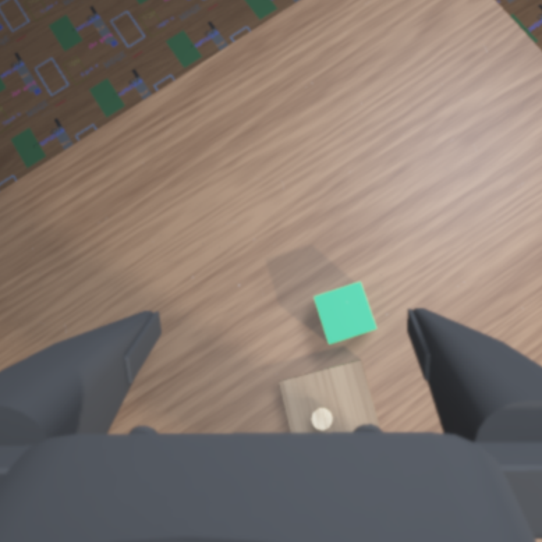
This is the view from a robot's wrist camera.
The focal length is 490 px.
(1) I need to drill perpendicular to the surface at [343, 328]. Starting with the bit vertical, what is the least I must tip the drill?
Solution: ~0°.
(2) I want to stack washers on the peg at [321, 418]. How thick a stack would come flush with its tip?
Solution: ~0.9 centimeters.
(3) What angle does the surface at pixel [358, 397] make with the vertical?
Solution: ~90°.
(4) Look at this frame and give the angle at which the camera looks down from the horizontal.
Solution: ~78°.
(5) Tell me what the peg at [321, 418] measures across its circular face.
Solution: ~1.7 centimeters.
